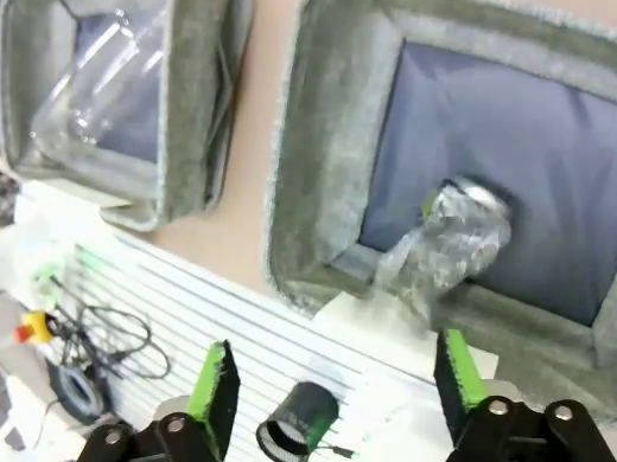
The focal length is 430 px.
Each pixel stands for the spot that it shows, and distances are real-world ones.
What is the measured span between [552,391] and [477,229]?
0.12 metres

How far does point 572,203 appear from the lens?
0.27 m

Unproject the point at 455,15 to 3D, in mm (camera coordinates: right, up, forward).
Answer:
(92, 139, 244)

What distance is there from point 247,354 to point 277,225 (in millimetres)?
386

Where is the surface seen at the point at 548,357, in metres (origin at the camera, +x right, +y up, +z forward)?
(0.180, -0.093, 0.281)

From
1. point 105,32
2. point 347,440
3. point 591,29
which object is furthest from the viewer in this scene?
point 347,440

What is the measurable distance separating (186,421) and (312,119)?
0.752 ft

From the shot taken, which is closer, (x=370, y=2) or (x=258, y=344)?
(x=370, y=2)

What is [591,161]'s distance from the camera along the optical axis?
25.4 centimetres

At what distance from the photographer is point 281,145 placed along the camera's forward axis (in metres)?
0.26

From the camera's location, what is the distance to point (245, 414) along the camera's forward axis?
66.6 cm

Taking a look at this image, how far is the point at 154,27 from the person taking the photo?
15.11 inches

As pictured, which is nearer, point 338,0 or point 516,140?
point 338,0

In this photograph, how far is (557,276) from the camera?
283mm

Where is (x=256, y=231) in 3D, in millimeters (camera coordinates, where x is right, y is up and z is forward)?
(-47, 0, 393)

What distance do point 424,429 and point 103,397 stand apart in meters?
0.71

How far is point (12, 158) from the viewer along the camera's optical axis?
0.43 metres

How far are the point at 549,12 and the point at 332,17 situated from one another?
0.13 m

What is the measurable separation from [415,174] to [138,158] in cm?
28.8

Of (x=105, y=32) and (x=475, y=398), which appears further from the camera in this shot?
(x=105, y=32)

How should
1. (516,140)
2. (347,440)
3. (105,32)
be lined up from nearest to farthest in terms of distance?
(516,140)
(105,32)
(347,440)

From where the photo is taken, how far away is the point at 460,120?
0.29 m

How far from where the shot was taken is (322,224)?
34.1 cm
